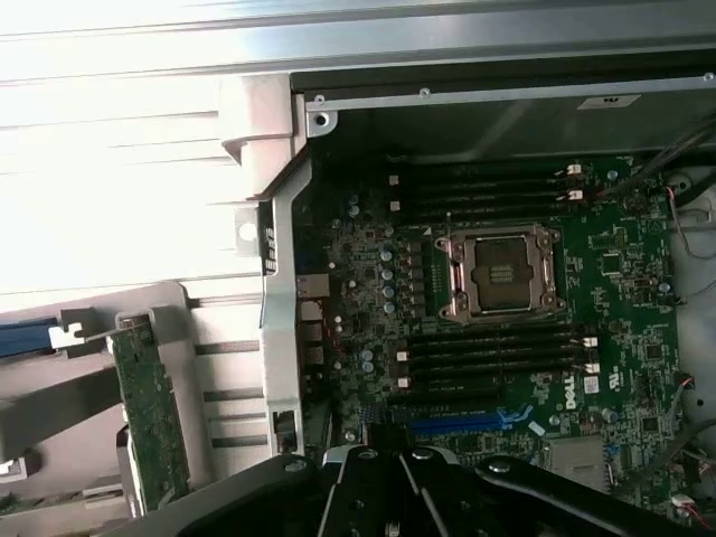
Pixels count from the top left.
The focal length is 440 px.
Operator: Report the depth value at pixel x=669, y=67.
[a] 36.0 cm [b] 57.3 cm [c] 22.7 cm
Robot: c
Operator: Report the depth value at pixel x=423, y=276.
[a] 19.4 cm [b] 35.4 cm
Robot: b
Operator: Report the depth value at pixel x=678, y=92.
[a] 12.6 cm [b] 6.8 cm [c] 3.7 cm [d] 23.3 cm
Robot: d
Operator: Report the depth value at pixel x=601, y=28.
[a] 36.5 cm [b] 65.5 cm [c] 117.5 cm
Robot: a
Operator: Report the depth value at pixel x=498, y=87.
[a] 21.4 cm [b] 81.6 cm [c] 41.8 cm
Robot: a
